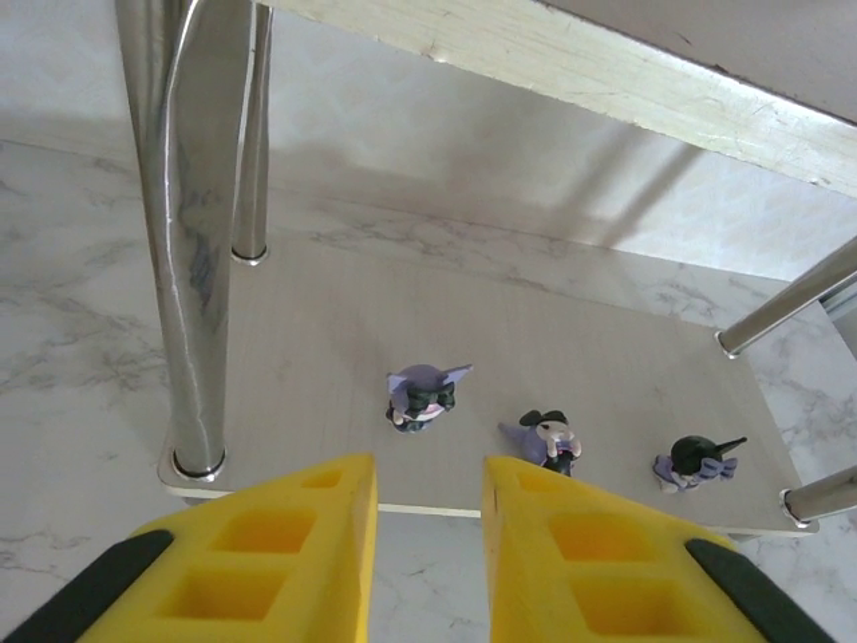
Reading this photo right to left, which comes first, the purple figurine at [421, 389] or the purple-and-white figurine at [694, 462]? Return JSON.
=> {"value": "the purple-and-white figurine"}
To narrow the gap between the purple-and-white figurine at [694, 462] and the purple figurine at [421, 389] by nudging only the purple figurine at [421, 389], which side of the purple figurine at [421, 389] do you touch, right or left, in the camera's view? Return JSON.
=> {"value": "left"}
